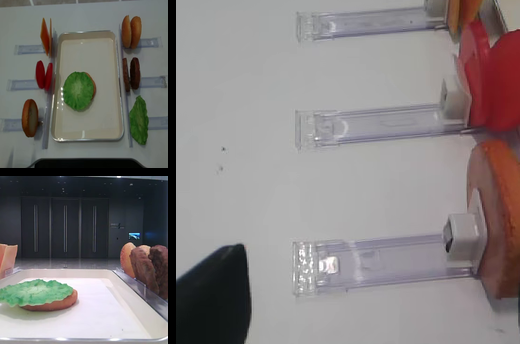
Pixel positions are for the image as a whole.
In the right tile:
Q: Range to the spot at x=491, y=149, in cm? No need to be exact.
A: 26 cm.
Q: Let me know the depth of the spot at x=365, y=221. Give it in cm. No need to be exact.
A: 35 cm.
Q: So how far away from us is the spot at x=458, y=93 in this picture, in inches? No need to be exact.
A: 14 in.
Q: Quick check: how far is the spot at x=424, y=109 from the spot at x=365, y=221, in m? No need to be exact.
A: 0.12 m.
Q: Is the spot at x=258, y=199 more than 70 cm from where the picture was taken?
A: No.
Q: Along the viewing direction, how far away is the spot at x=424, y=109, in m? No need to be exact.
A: 0.40 m.
